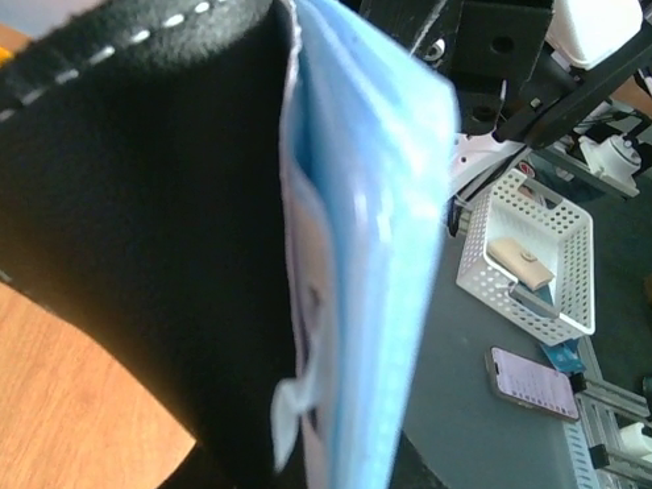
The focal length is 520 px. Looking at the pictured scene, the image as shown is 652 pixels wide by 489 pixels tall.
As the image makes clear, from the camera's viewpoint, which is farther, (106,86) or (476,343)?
(476,343)

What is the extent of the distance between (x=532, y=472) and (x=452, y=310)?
23.8cm

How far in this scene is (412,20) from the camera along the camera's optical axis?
117 mm

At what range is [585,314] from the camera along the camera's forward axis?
2.730 ft

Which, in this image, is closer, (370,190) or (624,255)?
(370,190)

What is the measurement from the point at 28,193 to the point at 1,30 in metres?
0.832

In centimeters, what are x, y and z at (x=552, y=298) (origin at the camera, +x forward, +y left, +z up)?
(91.4, -39.1, -9.2)

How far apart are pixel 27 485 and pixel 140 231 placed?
486 millimetres

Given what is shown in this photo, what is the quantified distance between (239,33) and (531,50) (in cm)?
12.6

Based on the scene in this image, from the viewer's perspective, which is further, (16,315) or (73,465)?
(16,315)

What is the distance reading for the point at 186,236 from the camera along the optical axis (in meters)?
0.054

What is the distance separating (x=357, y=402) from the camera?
0.181 ft

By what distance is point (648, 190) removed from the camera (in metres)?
3.787

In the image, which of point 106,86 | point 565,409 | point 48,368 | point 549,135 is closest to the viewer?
point 106,86

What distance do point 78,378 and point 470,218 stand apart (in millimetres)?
688

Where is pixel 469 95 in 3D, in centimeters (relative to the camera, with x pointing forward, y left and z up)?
(16.3, -4.5, 4.7)

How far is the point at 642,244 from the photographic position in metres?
3.191

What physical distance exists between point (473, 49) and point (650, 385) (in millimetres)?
2667

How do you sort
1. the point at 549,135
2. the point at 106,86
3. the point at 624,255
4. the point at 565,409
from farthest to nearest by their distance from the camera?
the point at 624,255, the point at 565,409, the point at 549,135, the point at 106,86

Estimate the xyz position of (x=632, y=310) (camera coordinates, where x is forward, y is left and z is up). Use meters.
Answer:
(2.668, -1.538, -0.327)

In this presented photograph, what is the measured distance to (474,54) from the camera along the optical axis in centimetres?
15.4

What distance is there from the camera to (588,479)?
0.752 meters

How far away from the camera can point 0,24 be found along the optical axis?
2.284 ft
